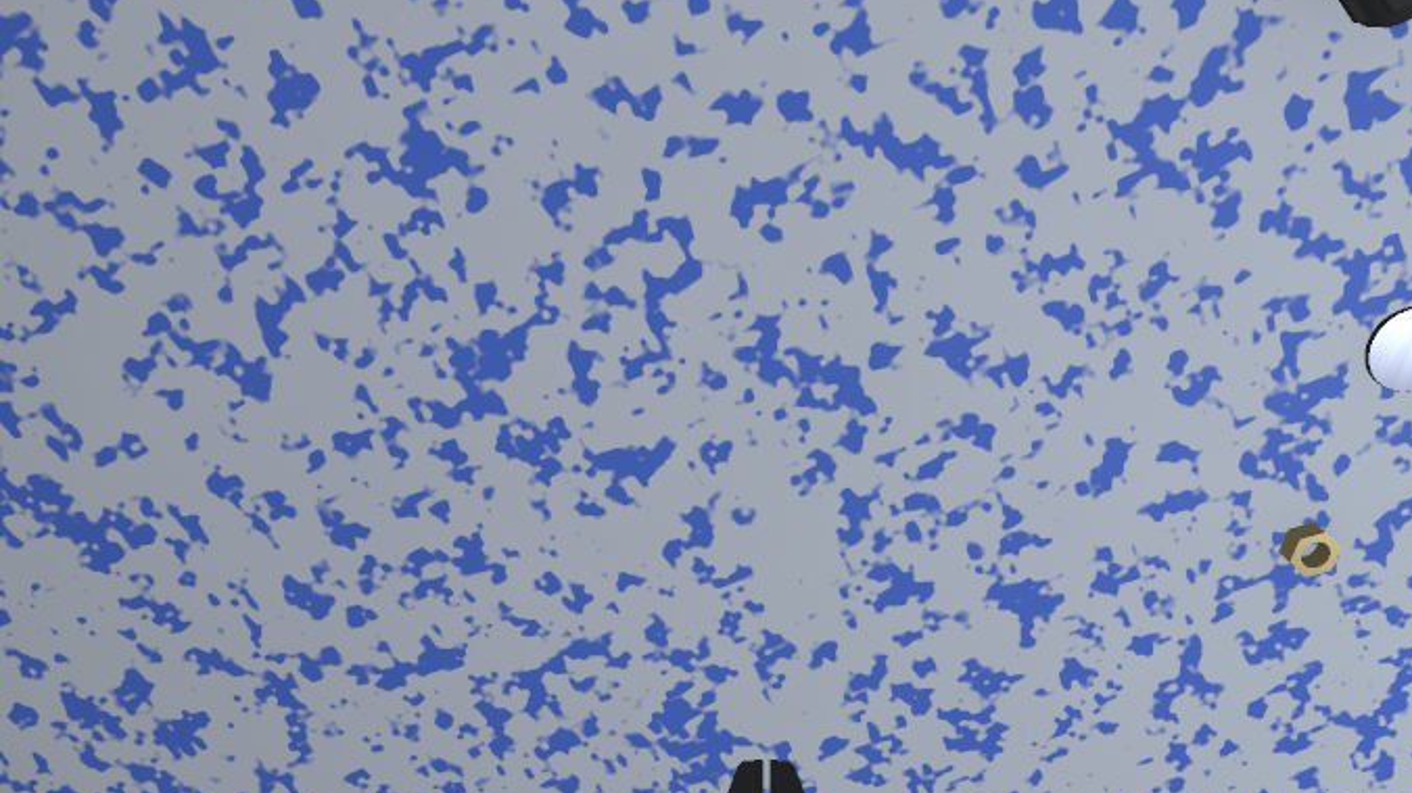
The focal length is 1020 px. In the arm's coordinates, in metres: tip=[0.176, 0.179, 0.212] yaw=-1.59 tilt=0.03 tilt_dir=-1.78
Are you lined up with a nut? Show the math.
Nut: pixel (1316, 558)
Where the gripper would land: (751, 435)
Gap right in the image ≈ 0.164 m
Gap up in the image ≈ -0.040 m
Image right, in the arm's axes = (cos(yaw), sin(yaw)) = (cos(-1.59), sin(-1.59)) = (-0.019, -1.000)
Image up, in the arm's axes = (-sin(yaw), cos(yaw)) = (1.000, -0.019)
Move = gap right · image right + gap up · image up = 0.164 · (-0.019, -1.000) + (-0.040) · (1.000, -0.019) = (-0.043, -0.163) m
Target = tip + move = (0.176, 0.179) + (-0.043, -0.163) = (0.133, 0.016) m
Distance to move = √((-0.043)² + (-0.163)²) = 0.169 m
Lined up (within 0.02 m)? 0.169 ≥ 0.02, so no
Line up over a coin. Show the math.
Coin: pixel (1410, 349)
Where the gripper would land: (751, 435)
Gap right in the image ≈ 0.179 m
Gap up in the image ≈ 0.022 m
Image right, in the arm's axes = (cos(yaw), sin(yaw)) = (cos(-1.59), sin(-1.59)) = (-0.019, -1.000)
Image up, in the arm's axes = (-sin(yaw), cos(yaw)) = (1.000, -0.019)
Move = gap right · image right + gap up · image up = 0.179 · (-0.019, -1.000) + 0.022 · (1.000, -0.019) = (0.019, -0.179) m
Target = tip + move = (0.176, 0.179) + (0.019, -0.179) = (0.195, 0.000) m
Distance to move = √(0.019² + (-0.179)²) = 0.180 m
Lined up before moving (within 0.02 m)? 0.180 ≥ 0.02, so no
